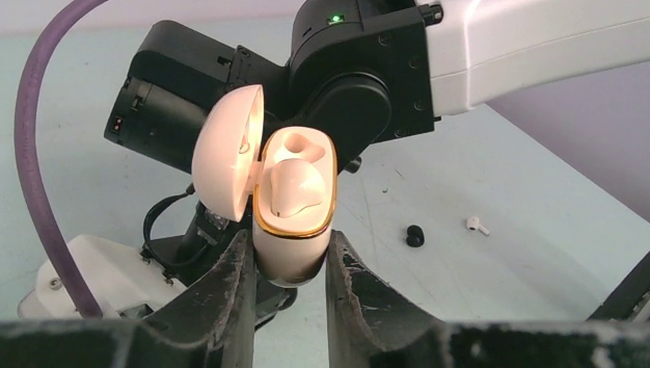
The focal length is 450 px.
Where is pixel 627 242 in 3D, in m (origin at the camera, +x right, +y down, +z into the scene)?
(0.418, 0.081, 0.633)

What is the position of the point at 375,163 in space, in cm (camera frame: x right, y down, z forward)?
(6.6, -2.7, 60.0)

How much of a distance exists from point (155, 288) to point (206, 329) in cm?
17.1

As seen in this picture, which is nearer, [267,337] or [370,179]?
[267,337]

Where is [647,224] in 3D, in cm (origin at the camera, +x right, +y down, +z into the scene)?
(47.7, 5.9, 67.9)

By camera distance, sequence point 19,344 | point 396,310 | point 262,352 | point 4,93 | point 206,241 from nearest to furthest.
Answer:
point 19,344, point 396,310, point 206,241, point 262,352, point 4,93

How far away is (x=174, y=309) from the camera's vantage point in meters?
0.083

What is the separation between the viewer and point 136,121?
0.211m

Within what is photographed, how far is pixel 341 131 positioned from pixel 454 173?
47.0cm

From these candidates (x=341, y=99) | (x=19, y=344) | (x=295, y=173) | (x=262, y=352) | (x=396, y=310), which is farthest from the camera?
(x=262, y=352)

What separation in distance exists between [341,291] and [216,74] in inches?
5.86

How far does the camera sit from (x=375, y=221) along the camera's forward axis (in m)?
0.520

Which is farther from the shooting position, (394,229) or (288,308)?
(394,229)

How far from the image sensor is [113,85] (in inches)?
22.41

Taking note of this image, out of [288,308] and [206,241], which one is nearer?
[206,241]

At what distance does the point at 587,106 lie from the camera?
74.6 cm

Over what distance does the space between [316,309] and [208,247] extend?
0.186m

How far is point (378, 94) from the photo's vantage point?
189mm

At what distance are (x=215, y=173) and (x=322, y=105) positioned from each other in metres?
0.094

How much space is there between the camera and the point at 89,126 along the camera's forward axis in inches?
19.77

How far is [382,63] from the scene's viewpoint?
0.193 m

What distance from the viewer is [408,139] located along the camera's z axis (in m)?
0.664

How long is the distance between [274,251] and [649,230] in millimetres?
739
